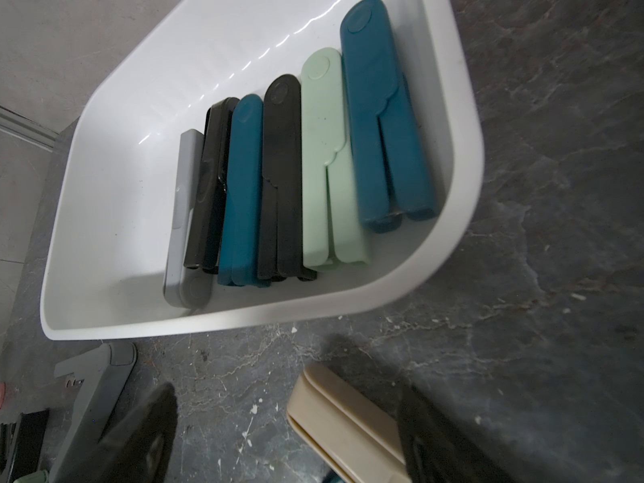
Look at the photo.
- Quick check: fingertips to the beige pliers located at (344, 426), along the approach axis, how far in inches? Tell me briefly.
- 0.7 inches forward.
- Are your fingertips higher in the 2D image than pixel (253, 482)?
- Yes.
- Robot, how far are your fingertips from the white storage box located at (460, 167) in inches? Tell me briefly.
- Approximately 3.6 inches.
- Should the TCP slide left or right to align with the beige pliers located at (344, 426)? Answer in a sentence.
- I'd say right.
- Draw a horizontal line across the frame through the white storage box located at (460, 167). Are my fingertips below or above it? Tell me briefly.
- In the frame, the fingertips are below the white storage box located at (460, 167).
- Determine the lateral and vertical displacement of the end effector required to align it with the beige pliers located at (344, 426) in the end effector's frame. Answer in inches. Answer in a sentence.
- It's 1.0 inches right and 1.8 inches down in the gripper's frame.
